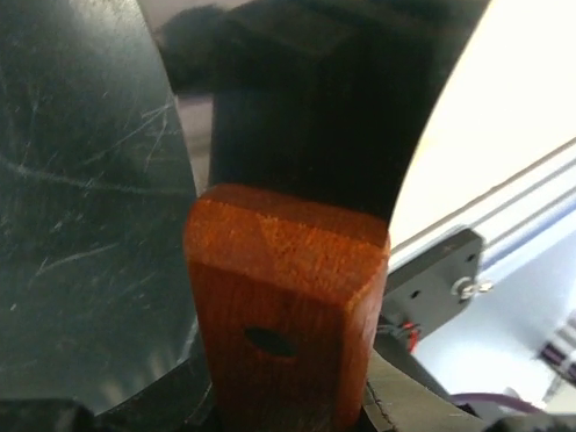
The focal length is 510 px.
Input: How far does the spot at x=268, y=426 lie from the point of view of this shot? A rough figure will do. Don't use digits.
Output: Eighty-three millimetres
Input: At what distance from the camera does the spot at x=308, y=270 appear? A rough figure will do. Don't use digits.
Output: Sixty-one millimetres
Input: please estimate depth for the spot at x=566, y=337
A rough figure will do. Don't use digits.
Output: Five hundred four millimetres
